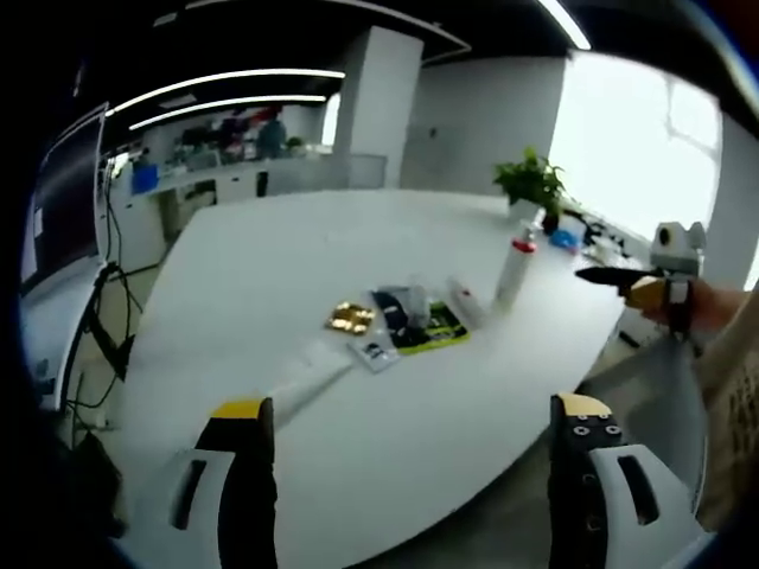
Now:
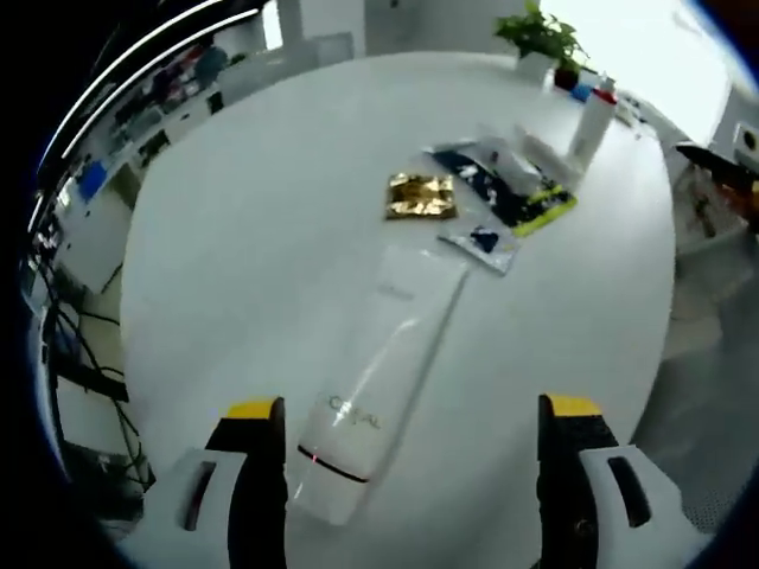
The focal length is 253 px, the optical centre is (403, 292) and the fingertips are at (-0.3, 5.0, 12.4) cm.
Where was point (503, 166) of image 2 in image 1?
[409, 307]
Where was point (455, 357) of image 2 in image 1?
[311, 416]
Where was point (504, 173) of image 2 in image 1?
[410, 314]
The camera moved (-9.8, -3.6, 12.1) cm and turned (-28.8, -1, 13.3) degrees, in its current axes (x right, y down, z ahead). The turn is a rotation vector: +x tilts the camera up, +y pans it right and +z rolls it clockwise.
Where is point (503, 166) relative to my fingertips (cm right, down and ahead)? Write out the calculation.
Same point in image 1: (409, 307)
Lens distortion: too large to triangulate
Estimated depth ≈ 21.0 cm
Right of the camera ≈ 9.7 cm
Down from the camera ≈ -12.2 cm
From the fingertips = (right, down, depth) - fingertips = (9.7, -12.2, 21.0) - (-0.3, 5.0, 12.4) = (10.0, -17.2, 8.6) cm
Between the fingers? no
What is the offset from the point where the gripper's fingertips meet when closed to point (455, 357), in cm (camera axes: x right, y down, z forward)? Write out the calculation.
Same point in image 1: (311, 416)
Lens distortion: too large to triangulate
Estimated depth ≈ 15.3 cm
Right of the camera ≈ 3.3 cm
Down from the camera ≈ 4.1 cm
From the fingertips = (right, down, depth) - fingertips = (3.3, 4.1, 15.3) - (-0.3, 5.0, 12.4) = (3.6, -0.9, 2.9) cm
Between the fingers? no
